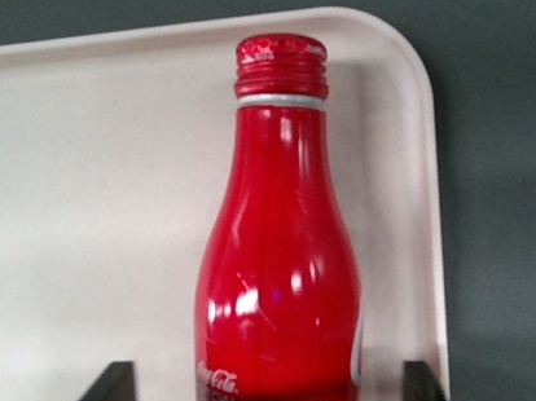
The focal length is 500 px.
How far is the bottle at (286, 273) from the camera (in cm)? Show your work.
Physical size ≈ 4.9 cm
Edges: (200, 273), (357, 273)
Size in the image = 357 - 200 = 157 px
Depth = focal length × physical size / size in the image = 500 × 4.9 / 157 = 15.6 cm
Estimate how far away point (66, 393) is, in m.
0.19
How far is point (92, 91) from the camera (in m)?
0.19
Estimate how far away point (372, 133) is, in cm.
17.9
